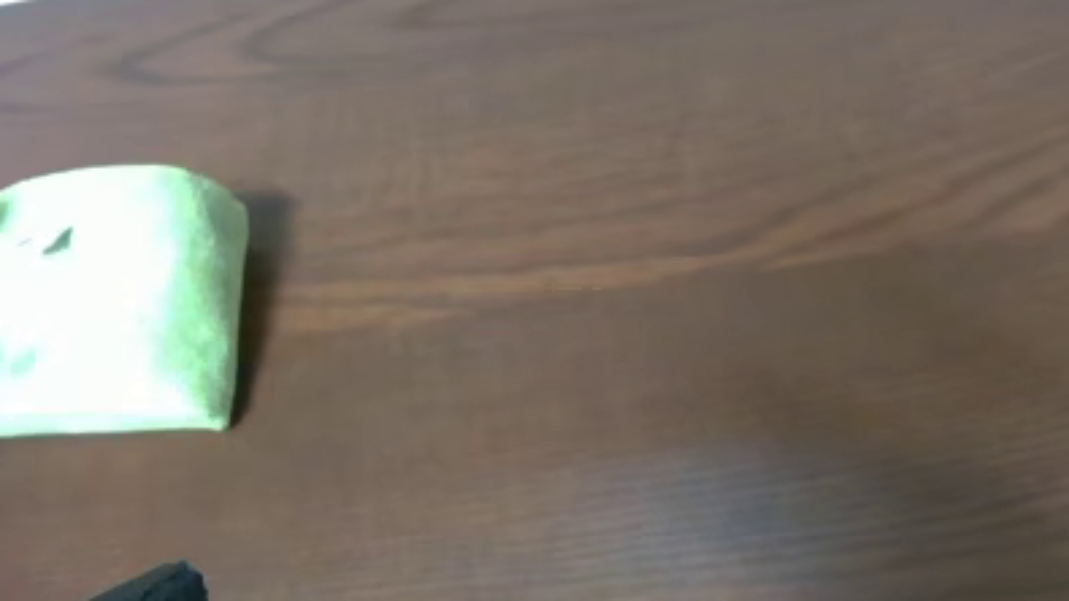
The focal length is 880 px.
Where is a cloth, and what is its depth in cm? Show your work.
Position in the image: (96, 347)
Edges: (69, 173), (78, 432)
Apparent size = √((78 - 69)² + (432 - 173)²) = 259 px
Physical size ≈ 12.1 cm
Depth = focal length × physical size / apparent size = 880 × 12.1 / 259 = 41.1 cm
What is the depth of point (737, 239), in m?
0.428
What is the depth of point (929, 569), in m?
0.328
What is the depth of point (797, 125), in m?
0.466
